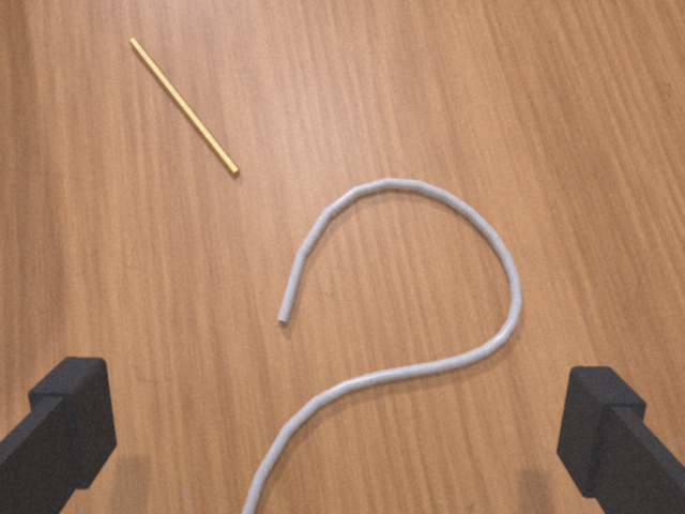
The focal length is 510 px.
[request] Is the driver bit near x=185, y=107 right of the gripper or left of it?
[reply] My answer: left.
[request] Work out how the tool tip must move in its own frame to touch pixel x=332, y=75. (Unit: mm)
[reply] 3 mm to the left, 81 mm up and 98 mm forward in the hand's frame.
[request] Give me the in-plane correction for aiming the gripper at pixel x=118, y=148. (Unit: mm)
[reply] Move the gripper 79 mm to the left and 55 mm up.
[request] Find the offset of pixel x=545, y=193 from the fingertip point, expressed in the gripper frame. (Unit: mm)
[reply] Pixel x=545, y=193 is 75 mm to the right, 39 mm up and 75 mm forward.
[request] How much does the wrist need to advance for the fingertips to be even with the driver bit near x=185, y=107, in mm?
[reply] Around 84 mm to go.
